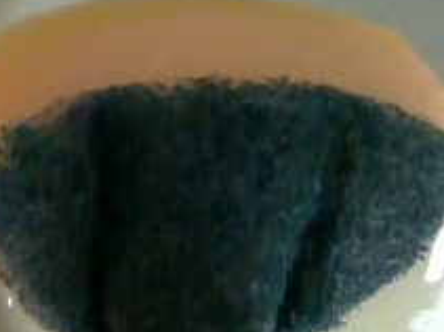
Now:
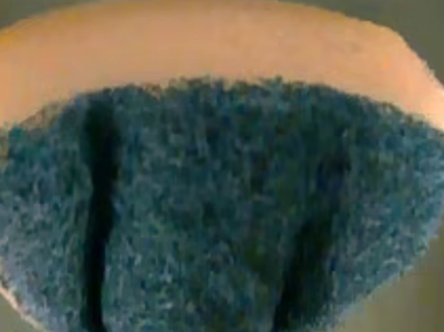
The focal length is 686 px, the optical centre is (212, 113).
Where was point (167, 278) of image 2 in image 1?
moved
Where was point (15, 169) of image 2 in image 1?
on the gripper
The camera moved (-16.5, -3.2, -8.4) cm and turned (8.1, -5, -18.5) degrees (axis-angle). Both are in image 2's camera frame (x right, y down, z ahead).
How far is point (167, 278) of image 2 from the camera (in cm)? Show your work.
Same point in image 1: it moved, so can't triangulate
Estimated depth ≈ 7.0 cm
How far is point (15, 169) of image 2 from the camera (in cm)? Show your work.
Same point in image 1: it moves with the camera, so can't triangulate
Estimated depth ≈ 6.5 cm
